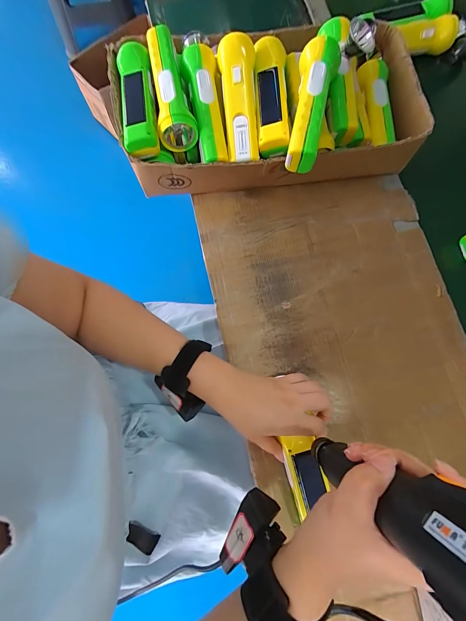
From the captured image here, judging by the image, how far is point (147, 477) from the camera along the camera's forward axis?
39.0 centimetres

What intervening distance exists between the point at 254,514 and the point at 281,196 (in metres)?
0.419

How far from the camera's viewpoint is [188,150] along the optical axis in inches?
15.94

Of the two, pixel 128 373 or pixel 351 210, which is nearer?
pixel 128 373

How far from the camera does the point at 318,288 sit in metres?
0.410

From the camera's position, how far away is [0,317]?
0.185m

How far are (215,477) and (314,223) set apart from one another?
39.9 centimetres

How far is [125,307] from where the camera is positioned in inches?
13.07

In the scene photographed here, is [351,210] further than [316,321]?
Yes

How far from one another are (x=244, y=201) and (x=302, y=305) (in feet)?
0.604

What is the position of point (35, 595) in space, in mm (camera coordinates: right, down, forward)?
(-106, 152, 150)

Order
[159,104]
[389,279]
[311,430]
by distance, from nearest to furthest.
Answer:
[311,430] → [159,104] → [389,279]

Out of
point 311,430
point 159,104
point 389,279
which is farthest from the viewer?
point 389,279

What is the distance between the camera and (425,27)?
490 millimetres

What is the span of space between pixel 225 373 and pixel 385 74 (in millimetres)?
515

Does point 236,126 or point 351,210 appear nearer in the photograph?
point 236,126

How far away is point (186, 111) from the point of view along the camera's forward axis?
0.357 metres

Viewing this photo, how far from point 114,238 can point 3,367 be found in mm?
2048

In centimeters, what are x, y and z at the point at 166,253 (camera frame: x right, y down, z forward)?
(-45.3, -38.7, 191.8)

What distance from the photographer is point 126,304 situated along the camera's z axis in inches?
13.20

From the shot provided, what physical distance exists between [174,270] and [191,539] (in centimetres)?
172.1

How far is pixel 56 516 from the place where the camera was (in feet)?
0.561

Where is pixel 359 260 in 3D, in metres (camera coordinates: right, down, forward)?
(0.190, -0.076, 0.422)
